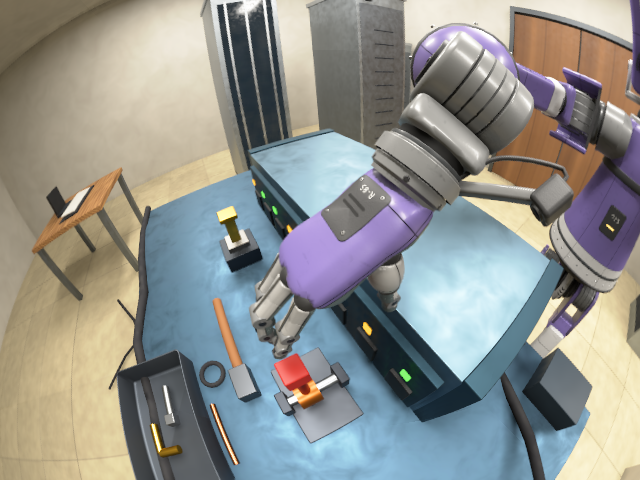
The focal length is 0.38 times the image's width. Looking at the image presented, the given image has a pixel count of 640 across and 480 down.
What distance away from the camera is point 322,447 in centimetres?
28.7

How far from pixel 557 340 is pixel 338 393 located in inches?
28.80

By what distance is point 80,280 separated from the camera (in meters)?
1.755

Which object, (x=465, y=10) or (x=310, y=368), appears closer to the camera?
(x=310, y=368)

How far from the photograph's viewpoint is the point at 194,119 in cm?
327.8

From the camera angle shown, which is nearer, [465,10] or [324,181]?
[324,181]

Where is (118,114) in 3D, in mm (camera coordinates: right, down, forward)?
(-3152, -1963, 2490)

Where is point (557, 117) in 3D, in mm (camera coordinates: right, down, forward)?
(492, -254, 279)

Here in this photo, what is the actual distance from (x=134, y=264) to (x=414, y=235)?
2.412 m

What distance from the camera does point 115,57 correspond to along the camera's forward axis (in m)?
1.922

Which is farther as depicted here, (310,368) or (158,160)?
(158,160)

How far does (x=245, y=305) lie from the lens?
0.508 meters

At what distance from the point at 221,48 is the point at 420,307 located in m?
2.360

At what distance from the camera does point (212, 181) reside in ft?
9.744

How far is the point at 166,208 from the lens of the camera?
33.91 inches

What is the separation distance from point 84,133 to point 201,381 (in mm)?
4463

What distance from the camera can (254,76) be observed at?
5.985 feet

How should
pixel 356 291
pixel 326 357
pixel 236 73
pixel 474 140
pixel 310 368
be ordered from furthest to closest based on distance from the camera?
pixel 236 73
pixel 326 357
pixel 310 368
pixel 356 291
pixel 474 140

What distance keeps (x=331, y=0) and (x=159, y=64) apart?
9.005 ft

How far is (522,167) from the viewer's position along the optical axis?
2.243 metres

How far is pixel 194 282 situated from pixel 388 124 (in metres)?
2.396

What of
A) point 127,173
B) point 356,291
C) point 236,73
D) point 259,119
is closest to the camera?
point 356,291

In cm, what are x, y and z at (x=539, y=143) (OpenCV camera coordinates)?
(263.0, -115.6, 188.5)
